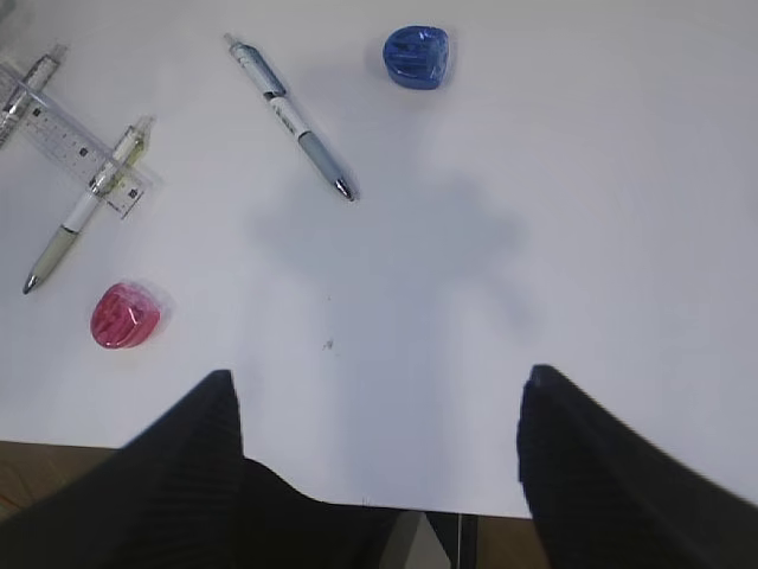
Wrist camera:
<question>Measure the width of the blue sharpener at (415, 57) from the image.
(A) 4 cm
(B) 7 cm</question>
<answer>(A) 4 cm</answer>
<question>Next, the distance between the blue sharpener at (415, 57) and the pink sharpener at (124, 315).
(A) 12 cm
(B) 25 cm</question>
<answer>(B) 25 cm</answer>
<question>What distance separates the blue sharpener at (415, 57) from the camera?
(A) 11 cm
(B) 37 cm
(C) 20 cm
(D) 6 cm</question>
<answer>(B) 37 cm</answer>
